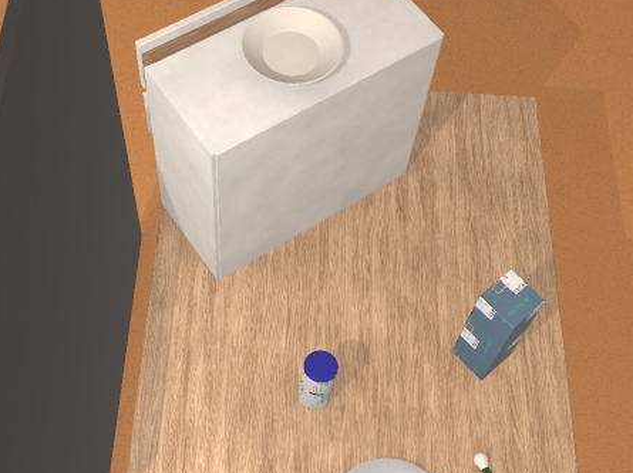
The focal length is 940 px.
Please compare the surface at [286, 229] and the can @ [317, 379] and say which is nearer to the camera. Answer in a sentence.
The can @ [317, 379] is nearer the lens.
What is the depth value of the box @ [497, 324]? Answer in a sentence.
It's 4.7 feet away.
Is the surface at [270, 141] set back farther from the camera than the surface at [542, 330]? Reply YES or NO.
NO
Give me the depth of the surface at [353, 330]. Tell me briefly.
Maybe 5.3 feet.
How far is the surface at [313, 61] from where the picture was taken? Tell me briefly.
4.6 feet.
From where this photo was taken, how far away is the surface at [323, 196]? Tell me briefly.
Somewhere near 5.4 feet.
